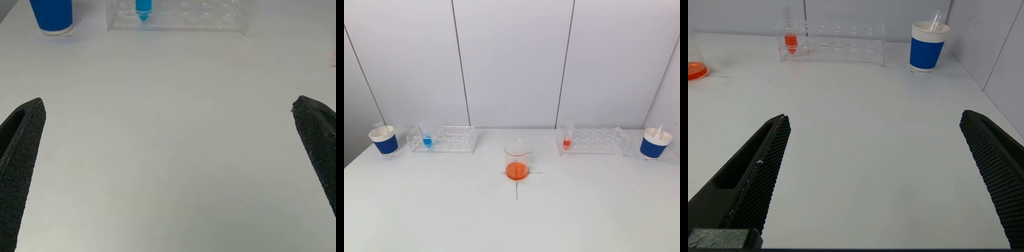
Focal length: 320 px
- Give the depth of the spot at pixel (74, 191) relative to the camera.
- About 12.3 in
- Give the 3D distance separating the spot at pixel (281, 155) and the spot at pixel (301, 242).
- About 3.9 in
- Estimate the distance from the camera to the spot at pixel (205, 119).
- About 15.4 in
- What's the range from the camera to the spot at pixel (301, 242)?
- About 11.4 in
